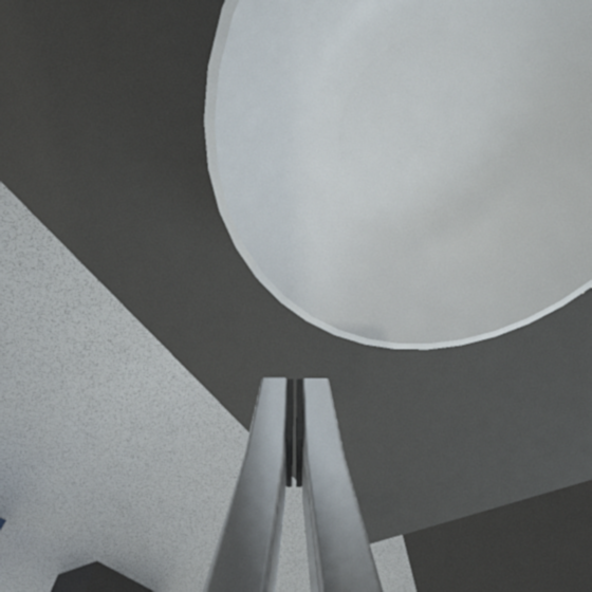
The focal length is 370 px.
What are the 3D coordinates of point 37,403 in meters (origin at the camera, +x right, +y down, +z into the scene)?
(-0.910, 0.378, 1.319)

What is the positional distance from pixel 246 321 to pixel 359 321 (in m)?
0.069

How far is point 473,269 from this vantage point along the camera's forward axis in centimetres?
16.7

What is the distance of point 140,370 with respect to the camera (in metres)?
1.250

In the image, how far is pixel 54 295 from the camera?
42.81 inches

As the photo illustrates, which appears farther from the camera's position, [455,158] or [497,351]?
[497,351]

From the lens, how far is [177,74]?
14.1 centimetres

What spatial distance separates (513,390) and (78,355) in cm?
129.1

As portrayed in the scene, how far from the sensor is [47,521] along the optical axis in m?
1.728

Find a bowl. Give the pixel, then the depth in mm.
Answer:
[406, 161], 156 mm

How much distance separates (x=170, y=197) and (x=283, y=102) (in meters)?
0.065

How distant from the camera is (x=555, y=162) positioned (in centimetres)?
15.0

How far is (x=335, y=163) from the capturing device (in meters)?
0.155

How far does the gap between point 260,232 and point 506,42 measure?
11.2cm

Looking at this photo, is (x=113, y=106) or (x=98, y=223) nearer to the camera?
(x=113, y=106)

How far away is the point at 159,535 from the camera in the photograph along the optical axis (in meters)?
1.820

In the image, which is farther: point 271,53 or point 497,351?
point 497,351

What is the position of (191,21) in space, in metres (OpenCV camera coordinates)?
(-0.037, -0.097, 0.132)
